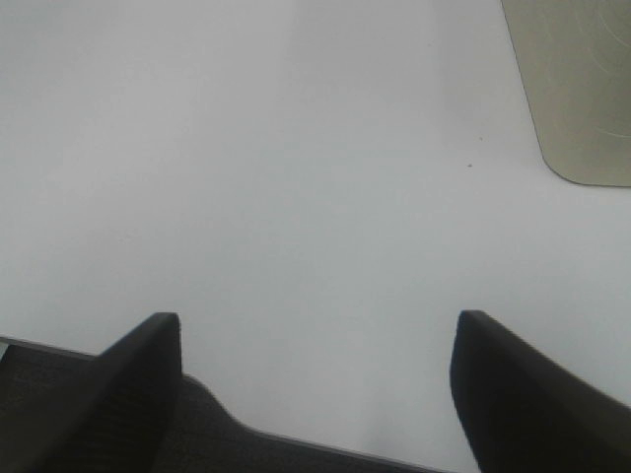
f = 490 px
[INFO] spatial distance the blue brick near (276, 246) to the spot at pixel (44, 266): not in view
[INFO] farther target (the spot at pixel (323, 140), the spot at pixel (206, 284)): the spot at pixel (323, 140)
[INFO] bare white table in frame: yes
